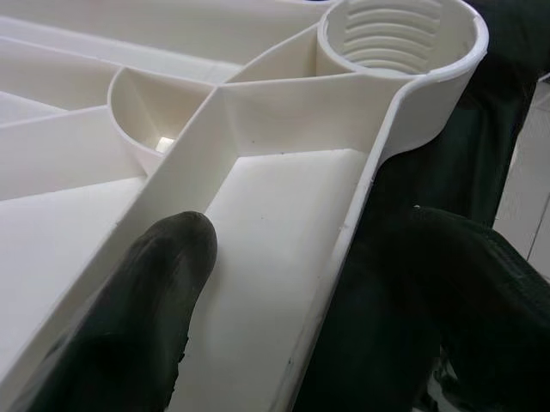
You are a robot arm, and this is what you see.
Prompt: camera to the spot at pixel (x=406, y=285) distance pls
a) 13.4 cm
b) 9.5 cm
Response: b)

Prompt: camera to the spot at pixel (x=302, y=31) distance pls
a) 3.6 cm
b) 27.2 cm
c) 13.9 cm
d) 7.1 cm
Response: c)

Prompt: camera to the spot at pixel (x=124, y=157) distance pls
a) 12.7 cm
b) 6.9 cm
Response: a)

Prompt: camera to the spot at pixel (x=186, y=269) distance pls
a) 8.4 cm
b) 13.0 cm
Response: a)

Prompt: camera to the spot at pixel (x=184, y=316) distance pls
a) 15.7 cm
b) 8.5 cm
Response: b)

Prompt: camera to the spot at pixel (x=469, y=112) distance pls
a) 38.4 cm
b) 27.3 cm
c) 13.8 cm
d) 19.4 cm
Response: c)

